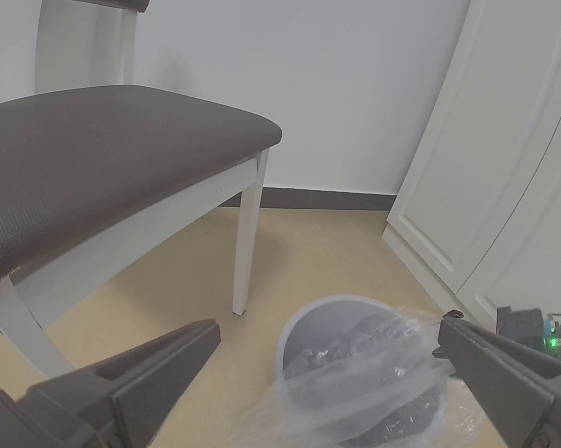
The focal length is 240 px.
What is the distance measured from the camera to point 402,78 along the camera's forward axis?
0.76 meters

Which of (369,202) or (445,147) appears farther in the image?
(369,202)

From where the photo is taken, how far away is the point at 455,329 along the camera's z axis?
0.231ft

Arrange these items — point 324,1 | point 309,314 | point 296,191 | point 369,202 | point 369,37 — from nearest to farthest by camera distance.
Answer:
1. point 309,314
2. point 324,1
3. point 369,37
4. point 296,191
5. point 369,202

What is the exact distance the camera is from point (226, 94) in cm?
69.5

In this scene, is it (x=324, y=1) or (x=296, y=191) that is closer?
(x=324, y=1)

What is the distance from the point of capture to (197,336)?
8.4 cm

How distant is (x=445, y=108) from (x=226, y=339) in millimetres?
882

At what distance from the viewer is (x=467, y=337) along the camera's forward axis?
0.06 meters

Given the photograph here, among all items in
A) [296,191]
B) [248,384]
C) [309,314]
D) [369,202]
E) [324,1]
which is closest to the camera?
[309,314]

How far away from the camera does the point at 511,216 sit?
0.42m

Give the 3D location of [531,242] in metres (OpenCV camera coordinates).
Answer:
(0.570, 0.060, 0.376)

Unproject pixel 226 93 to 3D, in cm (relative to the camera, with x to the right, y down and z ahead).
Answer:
(-18.0, -39.9, 69.2)

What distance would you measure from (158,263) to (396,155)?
0.99 meters

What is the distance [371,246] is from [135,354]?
91.0cm

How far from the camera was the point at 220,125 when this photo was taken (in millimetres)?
262

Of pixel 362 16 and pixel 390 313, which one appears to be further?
pixel 362 16

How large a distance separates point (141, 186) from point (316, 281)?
0.61 meters

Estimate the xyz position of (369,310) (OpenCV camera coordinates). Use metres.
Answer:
(0.136, 0.139, 0.356)

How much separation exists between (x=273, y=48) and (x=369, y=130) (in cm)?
47.8

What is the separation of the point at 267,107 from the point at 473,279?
82.0cm

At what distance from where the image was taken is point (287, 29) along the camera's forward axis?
23.77 inches

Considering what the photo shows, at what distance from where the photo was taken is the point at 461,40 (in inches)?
19.22
